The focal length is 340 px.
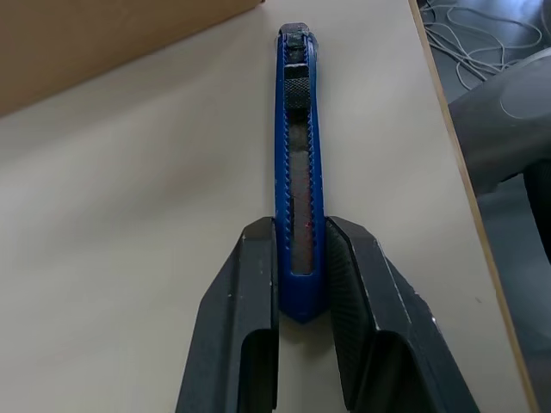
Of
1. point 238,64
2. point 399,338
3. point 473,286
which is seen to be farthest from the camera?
point 238,64

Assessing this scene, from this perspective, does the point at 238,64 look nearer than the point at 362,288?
No

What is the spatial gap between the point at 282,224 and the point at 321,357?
36mm

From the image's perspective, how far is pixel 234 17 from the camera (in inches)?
6.09

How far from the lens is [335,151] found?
11.8 cm

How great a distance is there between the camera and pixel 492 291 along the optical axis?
9.3 cm

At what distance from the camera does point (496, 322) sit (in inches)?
3.53

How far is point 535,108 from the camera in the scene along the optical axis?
0.868 feet

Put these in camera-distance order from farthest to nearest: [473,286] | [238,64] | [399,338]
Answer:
1. [238,64]
2. [473,286]
3. [399,338]

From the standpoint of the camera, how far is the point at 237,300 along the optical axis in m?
0.065

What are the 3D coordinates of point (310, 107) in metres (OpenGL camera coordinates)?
(0.013, 0.033, -0.113)

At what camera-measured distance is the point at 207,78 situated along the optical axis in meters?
0.143

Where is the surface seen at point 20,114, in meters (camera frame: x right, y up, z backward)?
(-0.123, 0.045, -0.166)

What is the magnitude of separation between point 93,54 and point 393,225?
0.142 m

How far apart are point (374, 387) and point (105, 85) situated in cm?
16.2

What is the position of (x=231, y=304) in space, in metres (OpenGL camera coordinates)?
(-0.008, -0.018, -0.065)

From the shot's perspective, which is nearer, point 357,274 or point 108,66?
point 357,274

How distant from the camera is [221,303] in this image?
65 mm

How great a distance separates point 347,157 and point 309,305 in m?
0.054

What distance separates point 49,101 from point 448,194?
0.176 m

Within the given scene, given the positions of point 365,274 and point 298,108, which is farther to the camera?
point 298,108

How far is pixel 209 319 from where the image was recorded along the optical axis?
6.3cm

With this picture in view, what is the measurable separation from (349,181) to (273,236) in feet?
0.145
